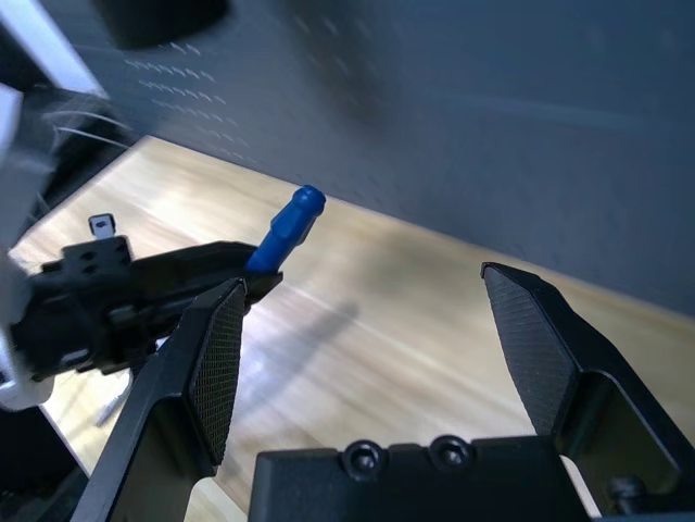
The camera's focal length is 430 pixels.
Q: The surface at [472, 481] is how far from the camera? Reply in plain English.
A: Approximately 2.4 in.
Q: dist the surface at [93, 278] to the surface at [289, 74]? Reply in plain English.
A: About 8.2 in apart.
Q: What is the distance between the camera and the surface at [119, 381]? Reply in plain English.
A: Approximately 13.2 in.
